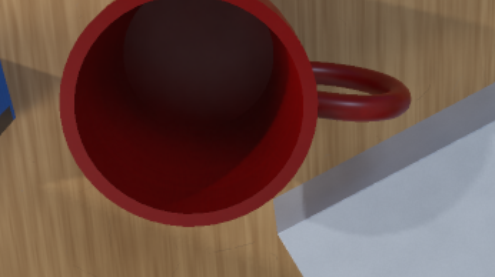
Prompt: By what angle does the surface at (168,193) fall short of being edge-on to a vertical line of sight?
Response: about 2 degrees

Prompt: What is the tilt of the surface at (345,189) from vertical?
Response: about 0 degrees

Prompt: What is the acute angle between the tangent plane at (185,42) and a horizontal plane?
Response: about 0 degrees

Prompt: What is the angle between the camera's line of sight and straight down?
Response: about 19 degrees

